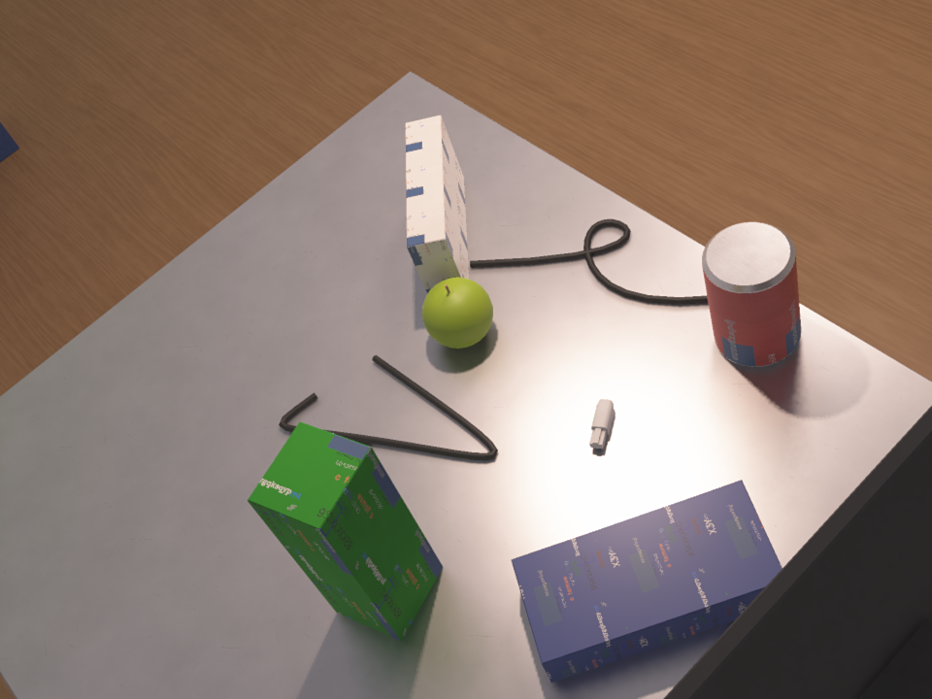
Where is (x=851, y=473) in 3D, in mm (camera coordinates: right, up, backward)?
(305, -98, -972)

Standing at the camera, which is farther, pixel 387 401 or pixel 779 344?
pixel 387 401

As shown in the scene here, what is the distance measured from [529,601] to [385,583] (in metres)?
0.110

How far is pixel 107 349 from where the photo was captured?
1269 mm

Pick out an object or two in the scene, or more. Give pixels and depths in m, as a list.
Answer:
- box [646, 581]: 0.922 m

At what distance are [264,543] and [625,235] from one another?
0.440 metres

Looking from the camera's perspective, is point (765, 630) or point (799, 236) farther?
point (799, 236)

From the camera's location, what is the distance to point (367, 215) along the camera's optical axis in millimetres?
1288

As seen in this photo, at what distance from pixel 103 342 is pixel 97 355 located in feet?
0.057

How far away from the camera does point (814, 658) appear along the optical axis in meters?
0.513

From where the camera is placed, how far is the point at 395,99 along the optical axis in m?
1.387

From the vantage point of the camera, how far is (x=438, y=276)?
3.779 ft

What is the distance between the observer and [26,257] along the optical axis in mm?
2394

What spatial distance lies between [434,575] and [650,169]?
4.108 ft

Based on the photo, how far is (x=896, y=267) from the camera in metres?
1.855

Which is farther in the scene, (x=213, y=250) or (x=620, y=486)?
(x=213, y=250)

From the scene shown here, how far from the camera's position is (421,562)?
98.1 centimetres

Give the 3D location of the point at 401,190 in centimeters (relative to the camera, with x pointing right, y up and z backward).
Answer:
(-6.8, 16.7, -129.6)
